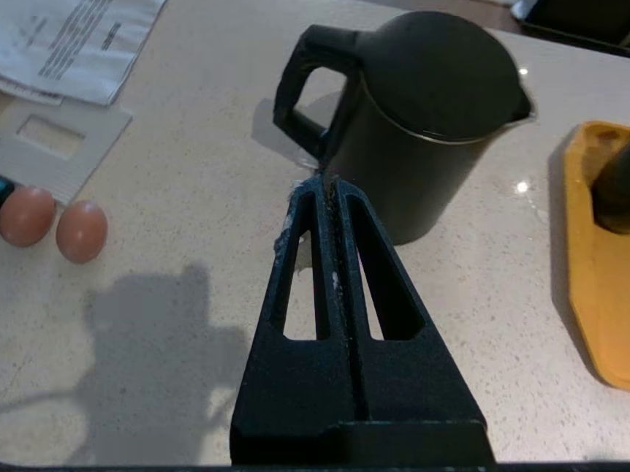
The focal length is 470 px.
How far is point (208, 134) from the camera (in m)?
0.525
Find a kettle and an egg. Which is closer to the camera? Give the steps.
Kettle: at (433, 96), depth: about 32.7 cm
Egg: at (80, 231), depth: about 43.3 cm
Depths: 32.7 < 43.3
Closer to the camera: kettle
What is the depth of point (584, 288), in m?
0.443
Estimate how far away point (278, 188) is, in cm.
50.0
